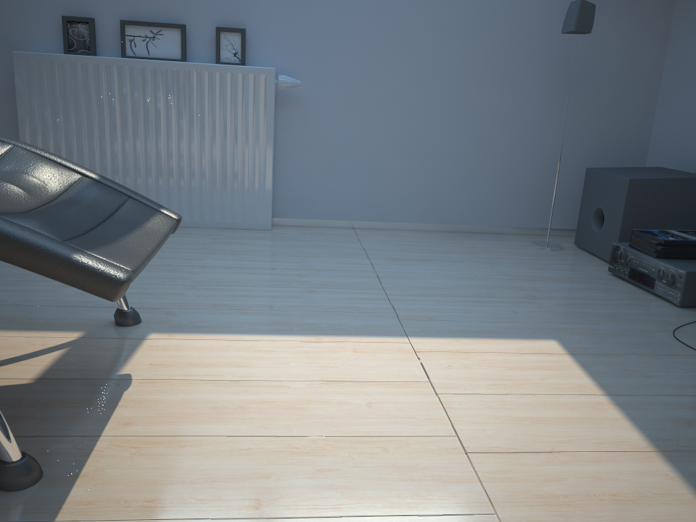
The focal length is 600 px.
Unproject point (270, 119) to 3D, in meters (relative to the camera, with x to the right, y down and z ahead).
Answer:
(-0.38, -0.69, 2.95)

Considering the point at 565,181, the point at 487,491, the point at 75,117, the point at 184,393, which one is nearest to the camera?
the point at 487,491

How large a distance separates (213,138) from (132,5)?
722 millimetres

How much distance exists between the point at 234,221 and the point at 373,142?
83cm

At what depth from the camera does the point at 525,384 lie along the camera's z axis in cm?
154

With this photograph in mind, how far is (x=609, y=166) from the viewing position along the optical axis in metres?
3.32

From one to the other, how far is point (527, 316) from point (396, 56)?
1.63 m

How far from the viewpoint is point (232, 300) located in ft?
6.64

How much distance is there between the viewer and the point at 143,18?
2.89 meters

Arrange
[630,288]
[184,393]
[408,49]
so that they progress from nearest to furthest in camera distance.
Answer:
[184,393]
[630,288]
[408,49]

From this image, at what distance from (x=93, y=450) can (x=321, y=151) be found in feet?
7.29

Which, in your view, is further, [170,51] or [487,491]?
[170,51]

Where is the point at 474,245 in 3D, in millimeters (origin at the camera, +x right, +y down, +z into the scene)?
(638, -81, 3048)

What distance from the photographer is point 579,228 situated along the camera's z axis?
10.2 ft

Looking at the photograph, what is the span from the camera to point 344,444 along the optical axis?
4.01 feet

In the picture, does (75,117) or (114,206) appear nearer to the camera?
(114,206)

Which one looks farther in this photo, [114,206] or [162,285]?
[162,285]

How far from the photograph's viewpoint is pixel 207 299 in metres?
2.02

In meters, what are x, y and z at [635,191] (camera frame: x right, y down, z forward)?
(1.28, -0.31, 2.69)

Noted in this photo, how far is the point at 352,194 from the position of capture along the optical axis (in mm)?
3219

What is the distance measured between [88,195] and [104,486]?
70cm

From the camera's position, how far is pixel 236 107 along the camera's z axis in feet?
9.58

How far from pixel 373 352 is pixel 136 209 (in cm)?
73
